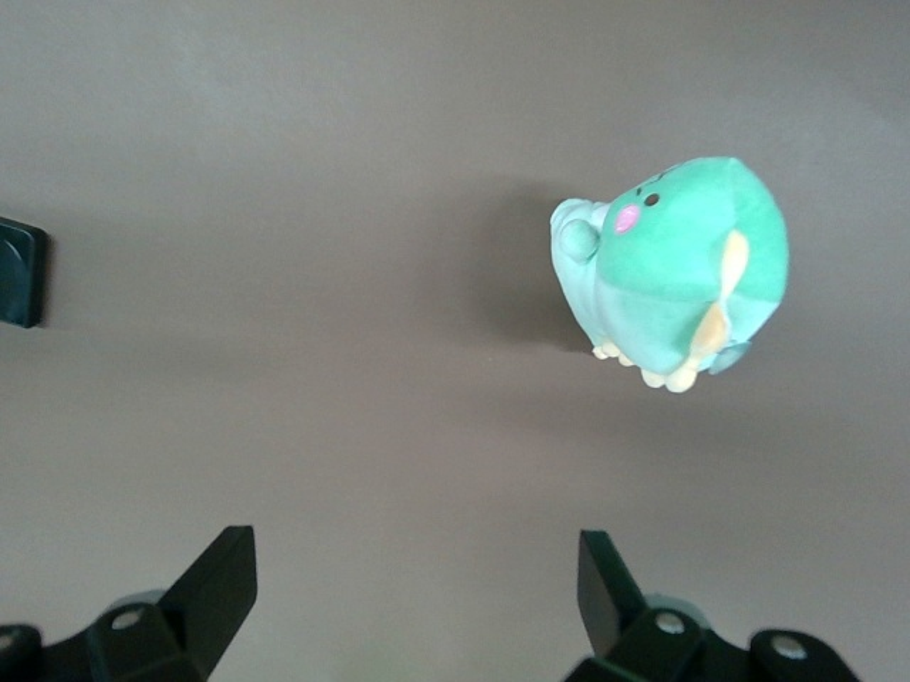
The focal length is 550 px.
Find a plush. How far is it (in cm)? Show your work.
Location: (671, 270)
Edge pixels: (648, 180), (709, 372)
Size in pixels = √((709 - 648)² + (372 - 180)²) = 201 px
True size ≈ 11.3 cm
Distance = focal length × true size / size in pixels = 550 × 11.3 / 201 = 30.9 cm
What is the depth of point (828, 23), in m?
0.414
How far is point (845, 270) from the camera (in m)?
0.466
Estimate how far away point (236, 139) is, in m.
0.432
